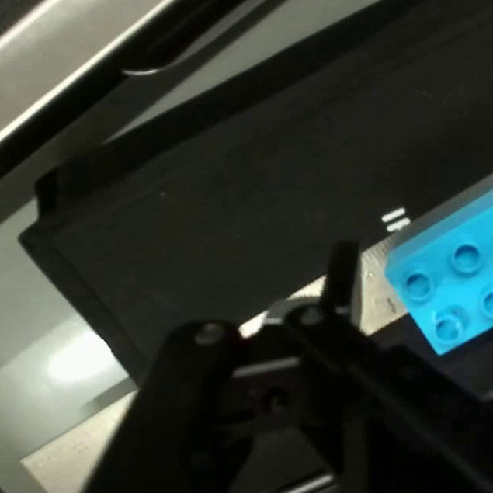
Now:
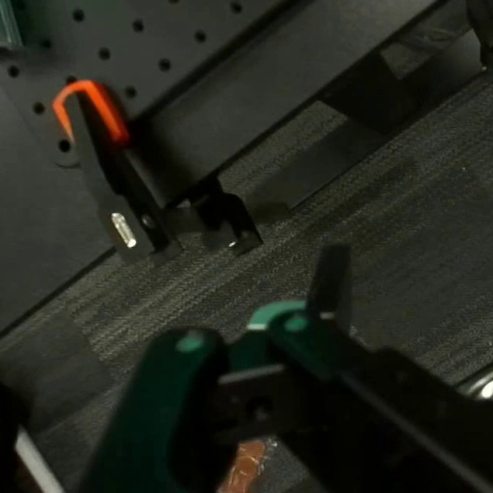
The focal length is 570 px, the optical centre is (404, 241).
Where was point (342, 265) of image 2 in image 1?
on the gripper
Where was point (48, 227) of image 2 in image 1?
out of view
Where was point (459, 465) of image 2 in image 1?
on the gripper
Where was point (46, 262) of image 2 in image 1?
out of view
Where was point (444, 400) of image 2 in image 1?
on the gripper
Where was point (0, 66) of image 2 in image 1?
out of view
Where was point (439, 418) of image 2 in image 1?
on the gripper
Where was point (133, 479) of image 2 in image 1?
on the gripper
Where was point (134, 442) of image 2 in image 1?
on the gripper
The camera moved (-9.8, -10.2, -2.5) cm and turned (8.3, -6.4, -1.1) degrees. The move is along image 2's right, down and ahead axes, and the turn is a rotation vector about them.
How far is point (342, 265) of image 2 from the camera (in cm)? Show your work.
Match in image 1: it moves with the camera, so can't triangulate
Depth by eye ≈ 14.2 cm
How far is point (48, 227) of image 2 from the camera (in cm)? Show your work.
Match in image 1: out of view, so can't triangulate
Depth by eye ≈ 38.0 cm
